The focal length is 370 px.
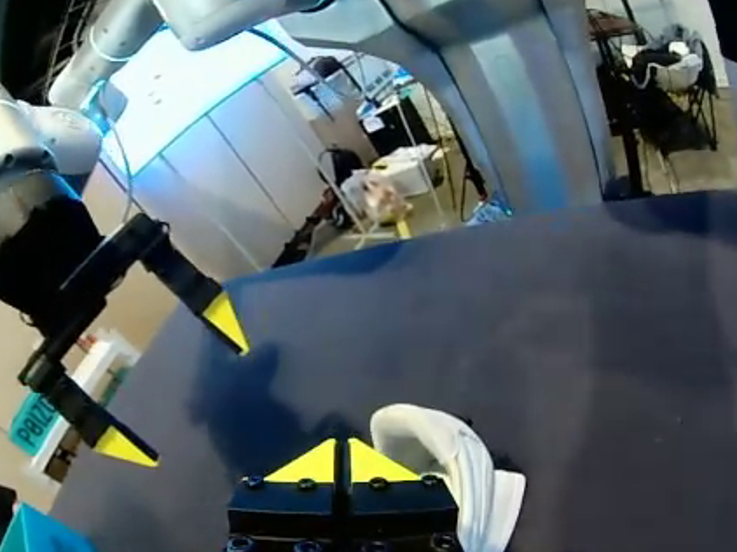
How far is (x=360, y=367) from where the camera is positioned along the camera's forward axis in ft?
1.314

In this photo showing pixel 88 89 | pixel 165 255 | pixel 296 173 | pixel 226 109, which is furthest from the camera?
pixel 296 173

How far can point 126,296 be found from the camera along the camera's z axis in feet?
5.817

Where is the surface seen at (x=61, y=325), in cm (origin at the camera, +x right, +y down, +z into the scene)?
(-18.5, 2.7, 16.6)

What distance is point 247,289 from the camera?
73.4cm

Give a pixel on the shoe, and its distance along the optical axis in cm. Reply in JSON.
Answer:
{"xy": [461, 476], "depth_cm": 16.7}

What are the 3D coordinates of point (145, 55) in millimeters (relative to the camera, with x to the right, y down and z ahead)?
(-1077, -1134, 1352)

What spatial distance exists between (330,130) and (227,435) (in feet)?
9.246

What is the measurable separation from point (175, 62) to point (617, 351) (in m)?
2.015

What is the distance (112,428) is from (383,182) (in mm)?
2285

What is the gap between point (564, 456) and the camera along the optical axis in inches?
8.59

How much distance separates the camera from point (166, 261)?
204 mm

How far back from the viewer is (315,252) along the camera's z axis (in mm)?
2617

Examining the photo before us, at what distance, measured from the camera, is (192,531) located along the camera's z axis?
0.317 meters

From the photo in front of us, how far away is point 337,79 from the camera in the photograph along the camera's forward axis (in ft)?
8.595

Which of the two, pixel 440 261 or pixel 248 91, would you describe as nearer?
pixel 440 261

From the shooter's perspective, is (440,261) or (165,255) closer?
(165,255)

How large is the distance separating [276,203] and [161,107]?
1.254 m
